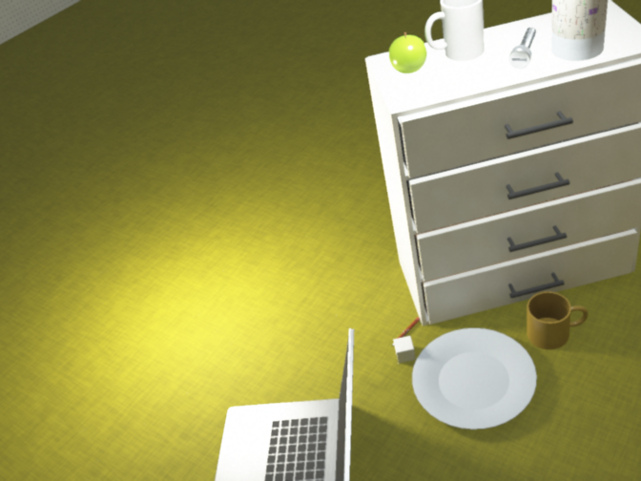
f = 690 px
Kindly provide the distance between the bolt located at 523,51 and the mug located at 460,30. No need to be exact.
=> roughly 12 centimeters
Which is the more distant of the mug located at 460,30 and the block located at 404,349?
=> the block
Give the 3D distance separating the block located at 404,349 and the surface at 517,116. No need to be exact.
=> roughly 52 centimeters
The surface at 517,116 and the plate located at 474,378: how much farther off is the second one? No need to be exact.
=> roughly 19 centimeters
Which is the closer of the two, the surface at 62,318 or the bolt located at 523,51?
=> the bolt located at 523,51
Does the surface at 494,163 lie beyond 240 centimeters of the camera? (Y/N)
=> N
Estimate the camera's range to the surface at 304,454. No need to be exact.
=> roughly 129 centimeters
